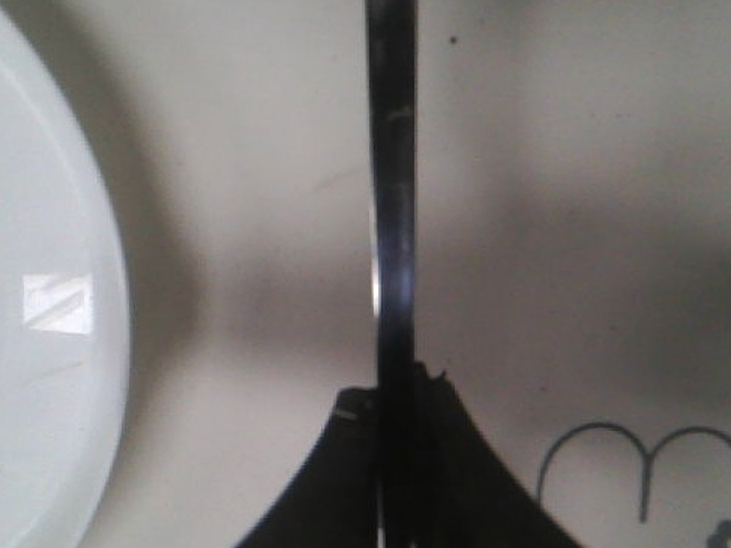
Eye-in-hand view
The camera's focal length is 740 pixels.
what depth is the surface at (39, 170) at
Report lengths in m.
0.162 m
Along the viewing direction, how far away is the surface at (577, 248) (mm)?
165 mm
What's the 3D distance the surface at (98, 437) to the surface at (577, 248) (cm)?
11.6 cm
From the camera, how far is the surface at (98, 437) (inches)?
6.7 in
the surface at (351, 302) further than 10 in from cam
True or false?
false
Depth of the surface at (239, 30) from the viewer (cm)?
16.0 cm
